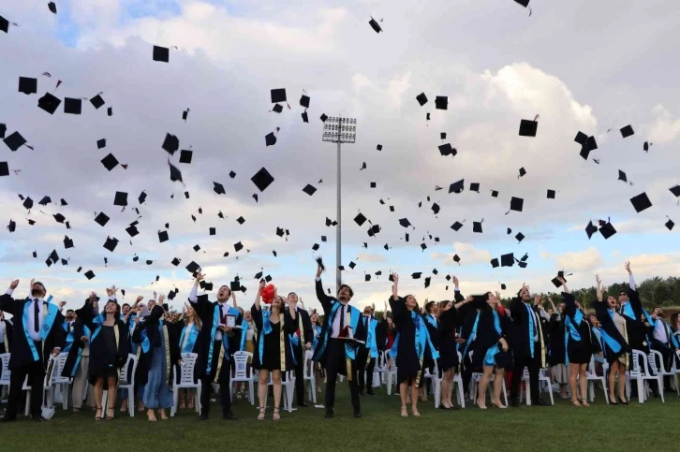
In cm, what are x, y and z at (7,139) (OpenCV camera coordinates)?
(-550, -142, 1061)

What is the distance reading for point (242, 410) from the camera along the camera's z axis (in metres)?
10.2

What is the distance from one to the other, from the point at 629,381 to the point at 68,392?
9916mm

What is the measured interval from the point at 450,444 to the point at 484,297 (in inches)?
149

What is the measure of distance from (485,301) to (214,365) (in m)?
4.32

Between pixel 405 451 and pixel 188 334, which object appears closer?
pixel 405 451

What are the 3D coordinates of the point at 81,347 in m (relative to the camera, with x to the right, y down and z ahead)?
(-4.03, 1.89, 9.98)

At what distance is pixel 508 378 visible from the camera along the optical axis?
1171 cm

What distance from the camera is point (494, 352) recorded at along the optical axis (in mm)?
9945

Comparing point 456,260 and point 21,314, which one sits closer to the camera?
point 21,314

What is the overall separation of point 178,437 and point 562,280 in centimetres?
668

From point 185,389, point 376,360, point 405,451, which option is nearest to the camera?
point 405,451

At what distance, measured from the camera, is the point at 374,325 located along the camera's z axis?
1369 cm

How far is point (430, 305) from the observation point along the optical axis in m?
11.7

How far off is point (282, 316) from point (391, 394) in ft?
17.0

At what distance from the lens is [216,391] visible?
13086 mm

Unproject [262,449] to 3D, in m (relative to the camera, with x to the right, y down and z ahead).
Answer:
(-0.78, 2.27, 6.50)

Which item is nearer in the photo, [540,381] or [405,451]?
[405,451]

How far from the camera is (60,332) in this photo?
920 cm

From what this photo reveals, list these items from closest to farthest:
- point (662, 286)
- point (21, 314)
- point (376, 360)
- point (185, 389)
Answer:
point (21, 314), point (185, 389), point (376, 360), point (662, 286)

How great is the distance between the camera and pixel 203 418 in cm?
888

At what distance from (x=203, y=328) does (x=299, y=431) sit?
2.16m

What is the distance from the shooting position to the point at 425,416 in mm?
9117
